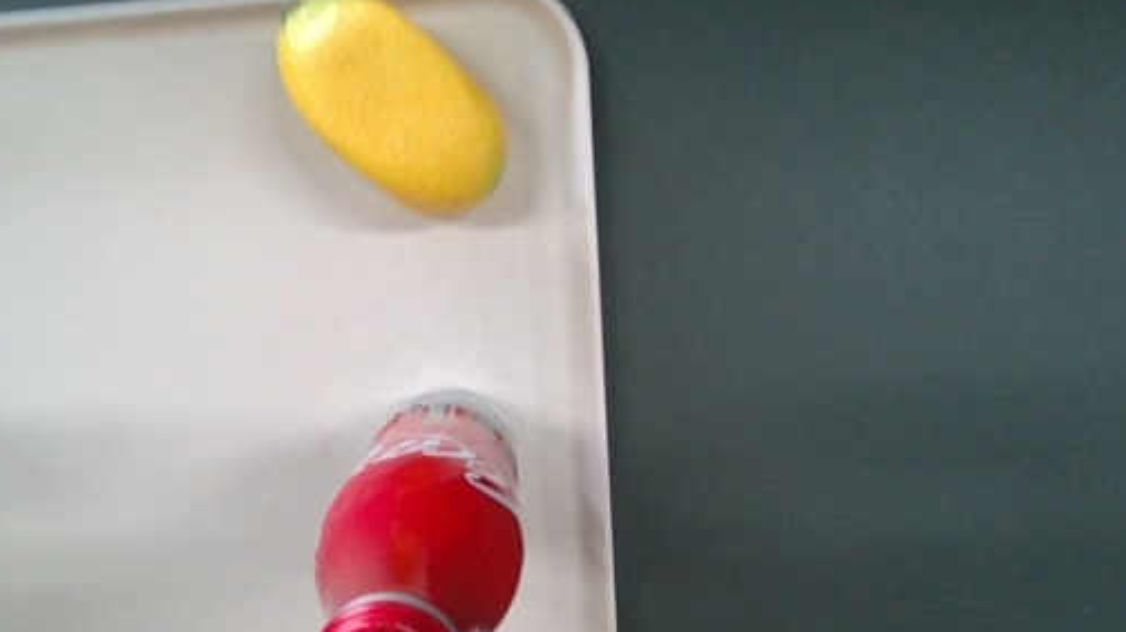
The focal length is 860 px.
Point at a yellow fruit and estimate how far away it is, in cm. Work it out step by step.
Location: (374, 83)
Edges: (290, 12), (492, 188)
Apparent size = sqrt((492 - 290)^2 + (188 - 12)^2) = 268 px
Real size ≈ 8.2 cm
Distance = focal length * real size / apparent size = 860 * 8.2 / 268 = 26.3 cm
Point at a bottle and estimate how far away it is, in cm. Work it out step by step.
Location: (423, 541)
Edges: (315, 569), (505, 610)
Apparent size = sqrt((505 - 315)^2 + (610 - 569)^2) = 194 px
Real size ≈ 4.5 cm
Distance = focal length * real size / apparent size = 860 * 4.5 / 194 = 19.9 cm
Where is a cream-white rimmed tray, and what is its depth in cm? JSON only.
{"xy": [86, 329], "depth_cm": 31.6}
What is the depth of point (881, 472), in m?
0.32
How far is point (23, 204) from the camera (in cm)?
30.9
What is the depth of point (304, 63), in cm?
25.8
